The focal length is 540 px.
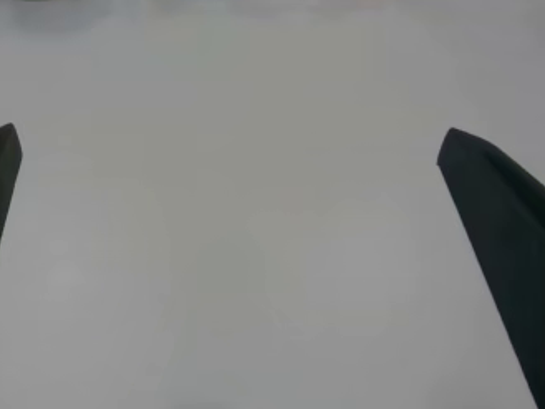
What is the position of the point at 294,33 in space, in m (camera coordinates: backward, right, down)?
(-0.432, 0.017, -0.138)

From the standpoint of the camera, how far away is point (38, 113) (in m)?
0.339

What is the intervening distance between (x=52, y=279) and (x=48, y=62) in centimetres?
20.1

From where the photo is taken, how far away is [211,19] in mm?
440

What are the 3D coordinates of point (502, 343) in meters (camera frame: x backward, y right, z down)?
(-0.261, 0.101, 0.061)

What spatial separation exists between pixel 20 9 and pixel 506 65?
397 millimetres

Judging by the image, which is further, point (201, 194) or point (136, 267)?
point (201, 194)

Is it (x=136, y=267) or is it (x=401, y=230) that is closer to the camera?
(x=136, y=267)

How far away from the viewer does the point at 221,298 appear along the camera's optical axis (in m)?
0.260

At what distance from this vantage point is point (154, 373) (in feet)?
0.761

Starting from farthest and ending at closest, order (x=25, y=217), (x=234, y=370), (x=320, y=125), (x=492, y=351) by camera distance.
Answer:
(x=320, y=125), (x=25, y=217), (x=492, y=351), (x=234, y=370)

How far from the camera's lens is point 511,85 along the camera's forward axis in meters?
0.403

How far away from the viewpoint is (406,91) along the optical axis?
38.9cm

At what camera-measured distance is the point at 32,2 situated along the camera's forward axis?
1.447 feet

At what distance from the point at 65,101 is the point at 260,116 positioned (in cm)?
13.5

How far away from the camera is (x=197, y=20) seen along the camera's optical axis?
437 millimetres

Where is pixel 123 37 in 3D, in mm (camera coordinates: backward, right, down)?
(-412, -120, -135)

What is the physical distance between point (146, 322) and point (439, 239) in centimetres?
15.8

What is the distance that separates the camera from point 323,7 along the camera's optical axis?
1.529ft

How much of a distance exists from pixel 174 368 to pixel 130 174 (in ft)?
0.405

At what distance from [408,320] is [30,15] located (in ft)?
1.248

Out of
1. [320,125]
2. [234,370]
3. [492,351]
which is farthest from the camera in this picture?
[320,125]

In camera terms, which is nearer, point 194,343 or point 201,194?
point 194,343
